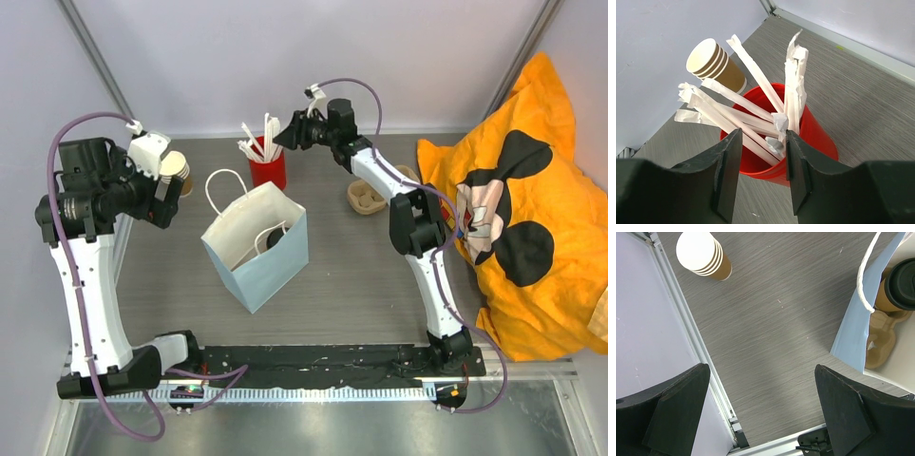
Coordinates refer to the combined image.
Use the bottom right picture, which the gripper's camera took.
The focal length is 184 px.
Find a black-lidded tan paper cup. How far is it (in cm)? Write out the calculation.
Pixel: (901, 288)
Opposite edges: (895, 266), (895, 311)
Apparent size = 311 − 266 = 45 px
Actual size ≈ 7.9 cm
Depth = focal length × actual size / apparent size = 184 × 7.9 / 45 = 32.3 cm
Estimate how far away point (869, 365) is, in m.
0.40
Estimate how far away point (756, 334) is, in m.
0.49
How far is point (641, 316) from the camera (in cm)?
45.3
